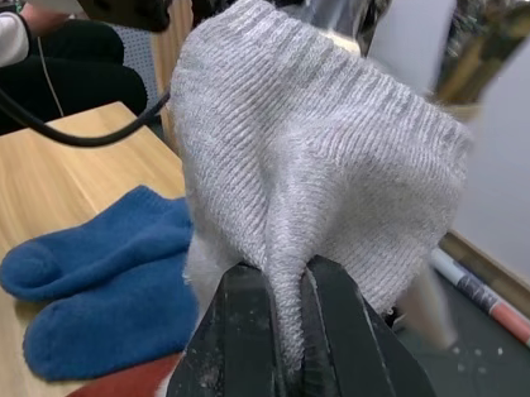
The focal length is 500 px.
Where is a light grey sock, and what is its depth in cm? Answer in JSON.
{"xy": [315, 156], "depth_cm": 9.5}
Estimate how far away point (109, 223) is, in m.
0.413
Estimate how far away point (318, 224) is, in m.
0.091
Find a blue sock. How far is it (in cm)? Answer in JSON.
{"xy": [143, 228], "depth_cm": 40.4}
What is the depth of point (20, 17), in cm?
85.9
